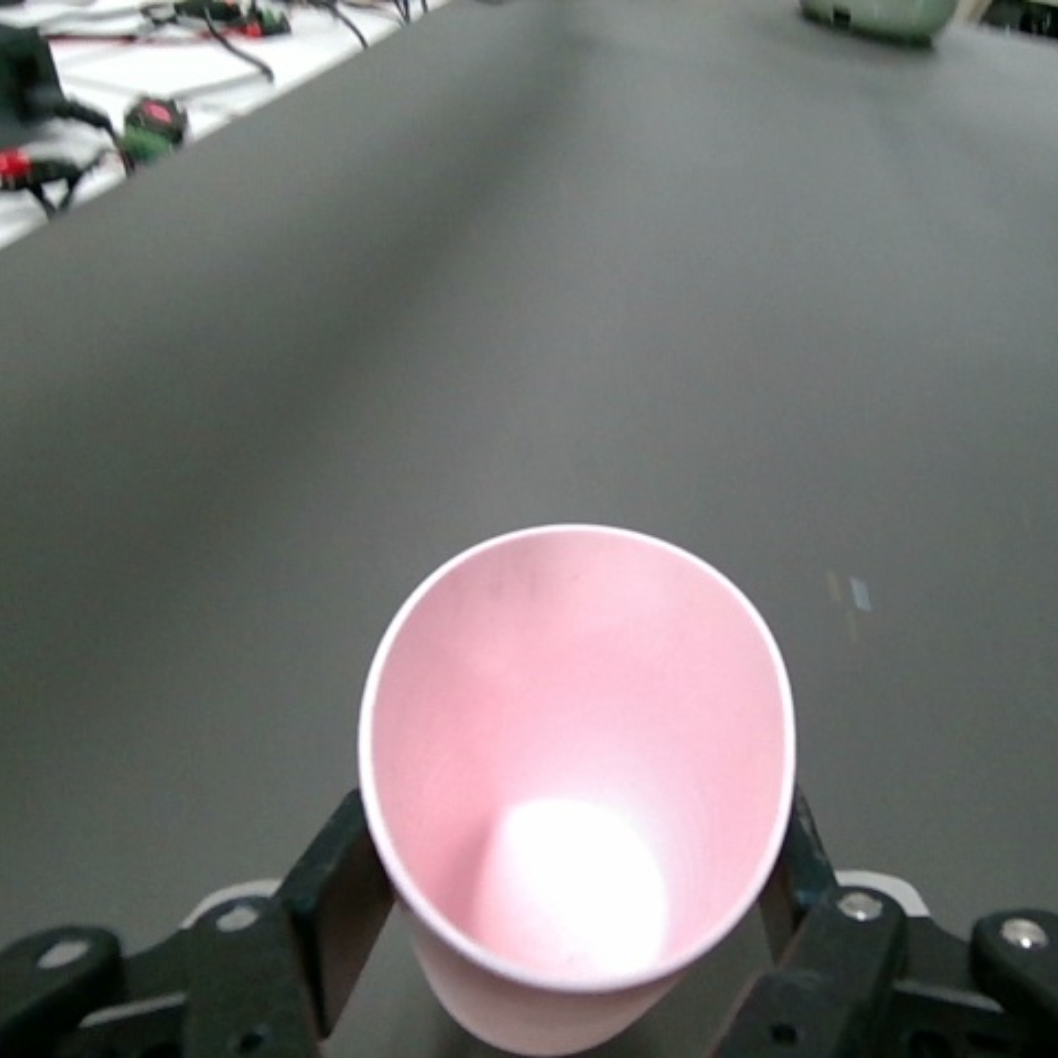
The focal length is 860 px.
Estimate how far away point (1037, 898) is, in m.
0.243
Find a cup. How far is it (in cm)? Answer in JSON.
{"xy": [576, 726], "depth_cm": 18.1}
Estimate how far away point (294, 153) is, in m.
0.580
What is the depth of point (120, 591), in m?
0.278
